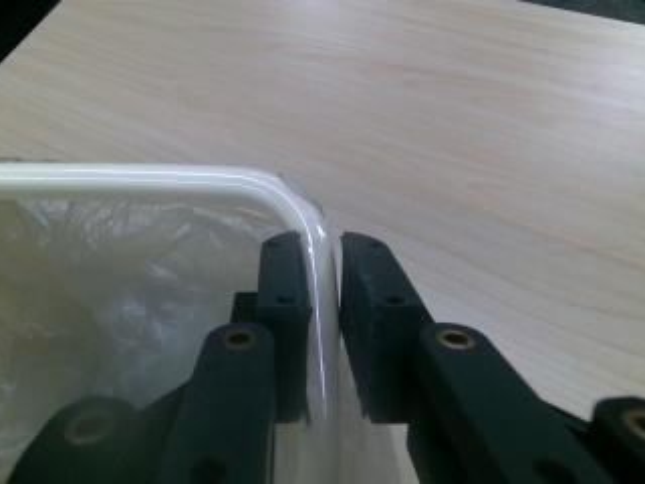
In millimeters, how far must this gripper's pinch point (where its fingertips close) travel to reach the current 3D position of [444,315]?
165

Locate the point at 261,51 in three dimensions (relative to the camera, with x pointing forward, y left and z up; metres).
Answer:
(0.352, 0.050, 0.155)

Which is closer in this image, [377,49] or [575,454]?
[575,454]

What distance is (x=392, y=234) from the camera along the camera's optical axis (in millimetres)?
280

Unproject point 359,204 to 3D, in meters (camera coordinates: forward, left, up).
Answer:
(0.290, -0.024, 0.024)

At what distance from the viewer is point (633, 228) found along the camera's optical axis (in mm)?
276

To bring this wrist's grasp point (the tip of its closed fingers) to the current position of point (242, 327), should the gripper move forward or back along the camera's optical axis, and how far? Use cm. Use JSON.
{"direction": "back", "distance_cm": 4.0}

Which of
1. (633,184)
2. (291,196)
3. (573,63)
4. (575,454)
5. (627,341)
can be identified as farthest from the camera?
(573,63)

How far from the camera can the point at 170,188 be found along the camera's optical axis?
10.6 centimetres

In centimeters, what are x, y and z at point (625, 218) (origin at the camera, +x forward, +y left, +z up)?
(27.9, -18.0, 1.4)

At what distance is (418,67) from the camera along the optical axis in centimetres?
33.7

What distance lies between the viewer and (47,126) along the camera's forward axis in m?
0.330

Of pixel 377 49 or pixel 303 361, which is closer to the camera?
pixel 303 361

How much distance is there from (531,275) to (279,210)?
0.689 ft

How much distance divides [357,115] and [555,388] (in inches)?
8.23

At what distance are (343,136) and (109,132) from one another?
18.0 cm

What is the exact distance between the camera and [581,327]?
0.253 m

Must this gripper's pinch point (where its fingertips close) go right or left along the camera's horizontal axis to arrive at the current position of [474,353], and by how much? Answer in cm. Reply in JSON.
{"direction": "right", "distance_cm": 2.6}

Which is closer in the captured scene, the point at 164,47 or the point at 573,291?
the point at 573,291

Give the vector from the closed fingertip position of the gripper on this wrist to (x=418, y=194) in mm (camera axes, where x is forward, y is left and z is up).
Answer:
(179, -63, 39)

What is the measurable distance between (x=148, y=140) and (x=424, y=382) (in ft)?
1.001

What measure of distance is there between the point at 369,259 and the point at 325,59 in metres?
0.290

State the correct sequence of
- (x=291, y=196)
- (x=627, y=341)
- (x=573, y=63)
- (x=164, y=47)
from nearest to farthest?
(x=291, y=196) → (x=627, y=341) → (x=573, y=63) → (x=164, y=47)

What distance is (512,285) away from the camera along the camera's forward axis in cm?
26.4

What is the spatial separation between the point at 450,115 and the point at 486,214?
0.080 metres

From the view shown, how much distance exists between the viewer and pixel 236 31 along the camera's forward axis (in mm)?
364

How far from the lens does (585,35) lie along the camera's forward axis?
0.342 meters
